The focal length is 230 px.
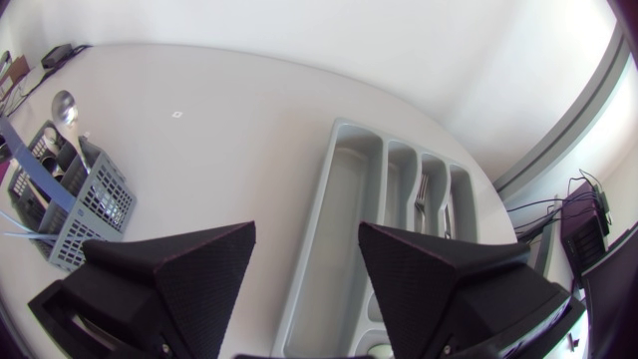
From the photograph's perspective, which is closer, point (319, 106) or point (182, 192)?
point (182, 192)

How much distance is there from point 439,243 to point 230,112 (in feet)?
1.337

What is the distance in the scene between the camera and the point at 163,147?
32.8cm

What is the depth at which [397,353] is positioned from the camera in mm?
63

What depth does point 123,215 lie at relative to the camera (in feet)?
0.754

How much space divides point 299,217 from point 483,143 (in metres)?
0.700

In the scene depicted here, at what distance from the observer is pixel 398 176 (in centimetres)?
38.0

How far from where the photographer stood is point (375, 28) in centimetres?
43.8

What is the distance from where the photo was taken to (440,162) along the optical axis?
1.170 ft

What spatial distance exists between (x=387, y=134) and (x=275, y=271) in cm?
27.0

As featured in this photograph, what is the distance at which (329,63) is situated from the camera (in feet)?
1.766

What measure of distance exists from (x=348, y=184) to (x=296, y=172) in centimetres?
8.5

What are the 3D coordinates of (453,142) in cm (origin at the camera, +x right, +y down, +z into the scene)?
(36.8, -6.7, 49.8)

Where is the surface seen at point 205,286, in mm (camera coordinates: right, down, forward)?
(-35, 40, 63)

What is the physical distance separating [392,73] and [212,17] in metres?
0.497

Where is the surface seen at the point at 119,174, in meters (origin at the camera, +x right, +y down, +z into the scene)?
(-0.246, 0.008, 0.216)

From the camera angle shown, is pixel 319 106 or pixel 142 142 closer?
pixel 142 142

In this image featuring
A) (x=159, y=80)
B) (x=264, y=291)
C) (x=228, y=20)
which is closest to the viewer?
(x=264, y=291)

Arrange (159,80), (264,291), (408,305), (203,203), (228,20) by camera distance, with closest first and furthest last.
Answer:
1. (408,305)
2. (264,291)
3. (203,203)
4. (159,80)
5. (228,20)

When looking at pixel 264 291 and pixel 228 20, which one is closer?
pixel 264 291

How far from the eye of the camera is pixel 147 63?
1.484 feet

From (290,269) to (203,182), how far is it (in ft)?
0.576

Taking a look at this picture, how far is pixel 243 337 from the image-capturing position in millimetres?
206
